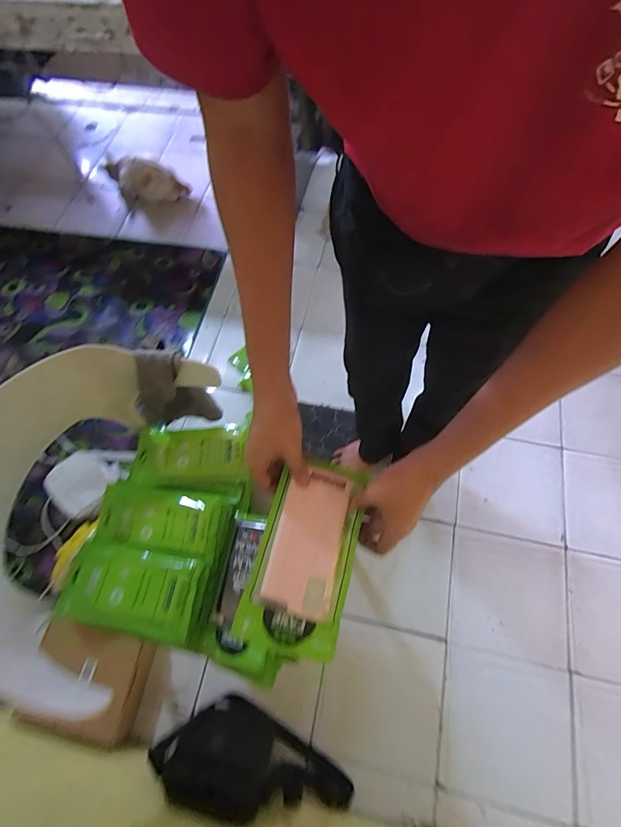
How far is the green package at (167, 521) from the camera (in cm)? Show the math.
Edges: (101, 506), (228, 531)
Real span: about 21.5 cm
Apparent span = sqrt((228 - 101)^2 + (531 - 506)^2) = 129 px
Focal length: about 400 px
Distance from the camera = focal length * real span / apparent span = 400 * 21.5 / 129 = 66.7 cm
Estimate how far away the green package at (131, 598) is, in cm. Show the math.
Edges: (66, 575), (201, 611)
Real span: about 21.1 cm
Apparent span = sqrt((201 - 66)^2 + (611 - 575)^2) = 140 px
Distance from the camera = focal length * real span / apparent span = 400 * 21.1 / 140 = 60.3 cm
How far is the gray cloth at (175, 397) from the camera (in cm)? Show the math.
Edges: (139, 410), (221, 410)
Real span: about 15.1 cm
Apparent span = 221 - 139 = 82 px
Distance from the camera = focal length * real span / apparent span = 400 * 15.1 / 82 = 73.7 cm
